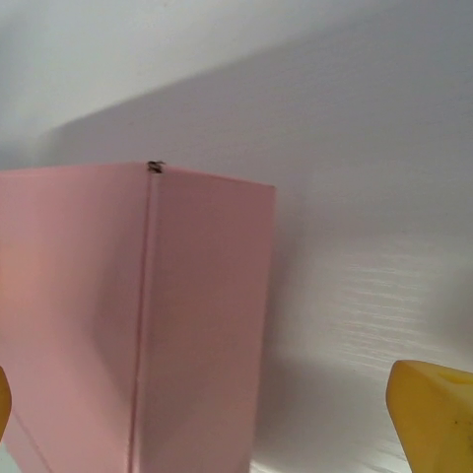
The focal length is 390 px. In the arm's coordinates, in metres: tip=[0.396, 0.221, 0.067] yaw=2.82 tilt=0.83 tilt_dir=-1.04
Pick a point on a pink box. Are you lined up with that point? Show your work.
Pink box: at (122, 314)
Spot straight below the gripper: (197, 382)
Error right in the picture: about -0.012 m
Error up in the picture: about 0.016 m
Picture right, in the arm's axes = (cos(yaw), sin(yaw)) = (cos(2.82), sin(2.82)) = (-0.949, 0.316)
Picture up, in the arm's axes = (-sin(yaw), cos(yaw)) = (-0.316, -0.949)
Move = error right * picture right + error up * picture up = -0.012 * (-0.949, 0.316) + 0.016 * (-0.316, -0.949) = (0.006, -0.019) m
New position = tip + move = (0.396, 0.221) + (0.006, -0.019) = (0.402, 0.202) m
Length of the move = sqrt(0.006^2 + (-0.019)^2) = 0.01992 m
Lined up (within 0.02 m)? 0.01992 < 0.02, so yes
